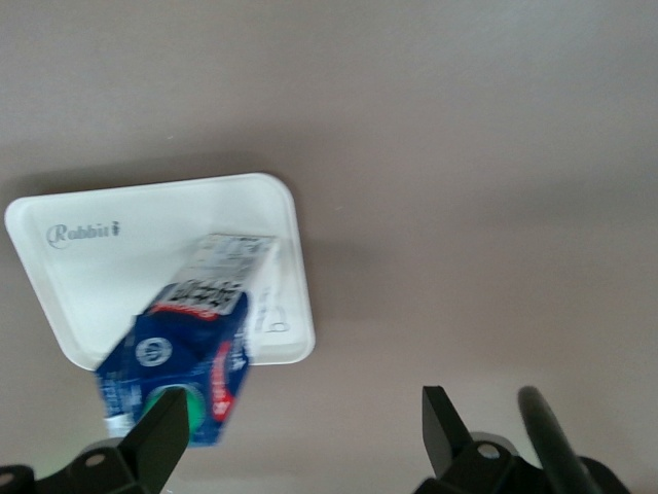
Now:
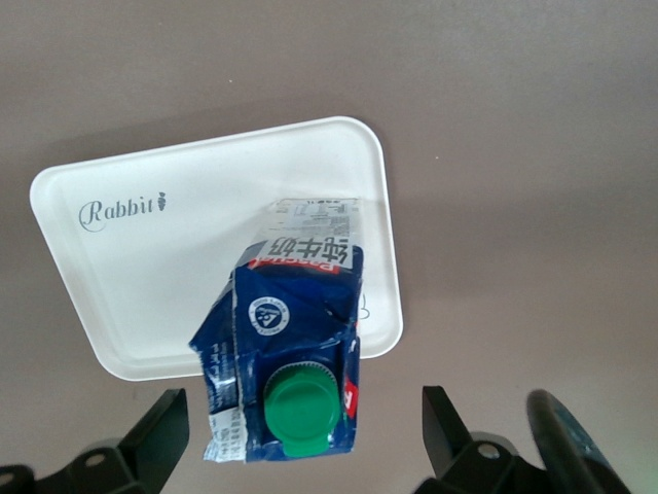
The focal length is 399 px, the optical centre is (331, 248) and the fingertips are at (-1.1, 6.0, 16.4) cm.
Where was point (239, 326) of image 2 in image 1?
[129, 360]
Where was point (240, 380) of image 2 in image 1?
[126, 397]
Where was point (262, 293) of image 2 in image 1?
[153, 334]
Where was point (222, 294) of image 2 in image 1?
[128, 332]
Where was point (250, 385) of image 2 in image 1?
[133, 400]
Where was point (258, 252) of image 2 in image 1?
[164, 296]
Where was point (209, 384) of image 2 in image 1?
[108, 397]
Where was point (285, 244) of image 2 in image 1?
[189, 288]
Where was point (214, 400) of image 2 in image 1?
[112, 408]
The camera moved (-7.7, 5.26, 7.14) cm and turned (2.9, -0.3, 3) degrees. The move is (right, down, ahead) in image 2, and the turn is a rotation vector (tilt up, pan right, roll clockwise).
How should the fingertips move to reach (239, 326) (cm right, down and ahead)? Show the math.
Same point in image 1: (129, 360)
Lens distortion: small
Without the rotation = (129, 360) rotated by (-2.9, 0.3, -3) degrees = (135, 392)
Disparity in x = 135 − 239 = -104 px
Pixels from centre = 135 − 331 = -196 px
Depth = (focal length × move right − pixels from centre × move ahead) ÷ disparity = (399 × (-7.7) − (-196) × 7.14) ÷ (-104) = (-3072.3 − (-1399.44)) ÷ (-104) = -1672.86 ÷ (-104) = 16.1 cm
Right of the camera = (x − centre x) × depth ÷ focal length = (239 − 331) × 16.1 ÷ 399 = -3.7 cm
Down from the camera = (y − centre y) × depth ÷ focal length = (326 − 248) × 16.1 ÷ 399 = 3.1 cm
Offset = (right, down, depth) − fingertips = (-3.7, 3.1, 16.1) − (-1.1, 6.0, 16.4) = (-2.6, -2.9, -0.3) cm
Between the fingers? no
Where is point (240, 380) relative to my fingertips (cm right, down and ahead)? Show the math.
Same point in image 1: (126, 397)
Lens distortion: small
Without the rotation = (126, 397) rotated by (-2.9, 0.3, -3) degrees = (133, 431)
Disparity in x = 133 − 240 = -107 px
Pixels from centre = 133 − 331 = -198 px
Depth = (focal length × move right − pixels from centre × move ahead) ÷ disparity = (399 × (-7.7) − (-198) × 7.14) ÷ (-107) = (-3072.3 − (-1413.72)) ÷ (-107) = -1658.58 ÷ (-107) = 15.5 cm
Right of the camera = (x − centre x) × depth ÷ focal length = (240 − 331) × 15.5 ÷ 399 = -3.5 cm
Down from the camera = (y − centre y) × depth ÷ focal length = (380 − 248) × 15.5 ÷ 399 = 5.1 cm
Offset = (right, down, depth) − fingertips = (-3.5, 5.1, 15.5) − (-1.1, 6.0, 16.4) = (-2.4, -0.9, -0.9) cm
Between the fingers? maybe
